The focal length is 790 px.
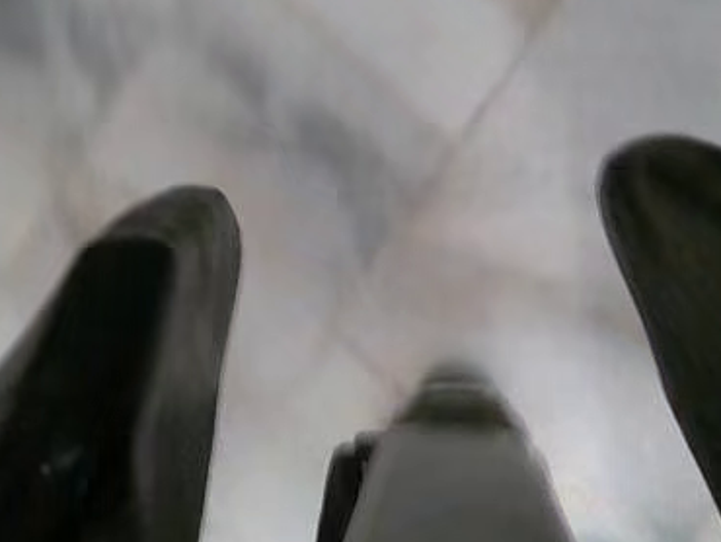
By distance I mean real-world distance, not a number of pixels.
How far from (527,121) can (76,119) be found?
1.314 feet

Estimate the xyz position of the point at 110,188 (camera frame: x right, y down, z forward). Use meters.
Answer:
(-0.220, -0.073, 0.688)

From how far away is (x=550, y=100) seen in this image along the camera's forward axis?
2.064 ft

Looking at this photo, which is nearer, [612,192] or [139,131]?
[612,192]

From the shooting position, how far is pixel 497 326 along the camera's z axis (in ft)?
2.08

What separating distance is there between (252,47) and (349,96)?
0.319 ft

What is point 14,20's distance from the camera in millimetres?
748

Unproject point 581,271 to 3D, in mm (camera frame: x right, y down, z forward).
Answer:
(173, 0, 625)

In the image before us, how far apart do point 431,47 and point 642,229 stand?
57.9cm

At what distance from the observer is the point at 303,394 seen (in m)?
0.65

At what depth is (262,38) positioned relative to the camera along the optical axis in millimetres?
665

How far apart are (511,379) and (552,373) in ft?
0.10

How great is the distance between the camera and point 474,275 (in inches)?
25.01

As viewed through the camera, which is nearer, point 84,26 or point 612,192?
point 612,192

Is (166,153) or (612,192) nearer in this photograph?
(612,192)

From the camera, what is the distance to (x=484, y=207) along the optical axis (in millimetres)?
635

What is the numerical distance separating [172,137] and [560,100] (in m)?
0.33

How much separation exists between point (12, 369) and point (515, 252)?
586 mm

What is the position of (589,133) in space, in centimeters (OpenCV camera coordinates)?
(18.2, -10.9, 62.5)

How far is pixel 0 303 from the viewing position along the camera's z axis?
0.71m

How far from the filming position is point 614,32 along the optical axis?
0.62m
